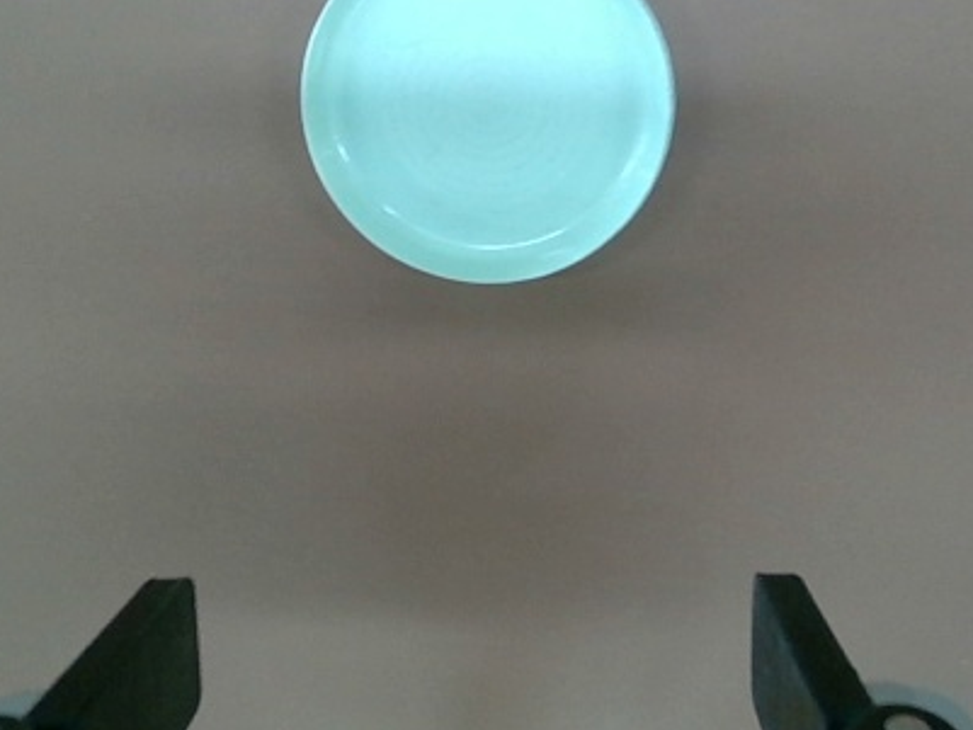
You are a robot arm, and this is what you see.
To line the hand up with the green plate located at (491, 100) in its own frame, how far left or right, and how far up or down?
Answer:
1.2 centimetres left, 10.6 centimetres up.
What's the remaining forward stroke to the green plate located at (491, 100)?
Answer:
32.8 centimetres.
